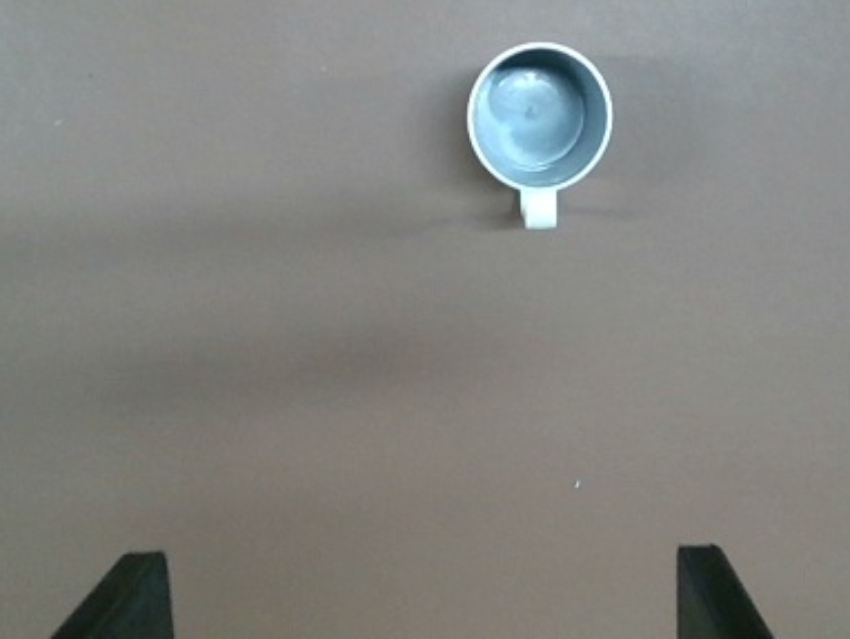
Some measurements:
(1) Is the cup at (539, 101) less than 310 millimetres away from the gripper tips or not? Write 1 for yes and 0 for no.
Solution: 0
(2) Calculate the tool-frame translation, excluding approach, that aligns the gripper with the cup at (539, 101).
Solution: 51 millimetres right, then 109 millimetres up
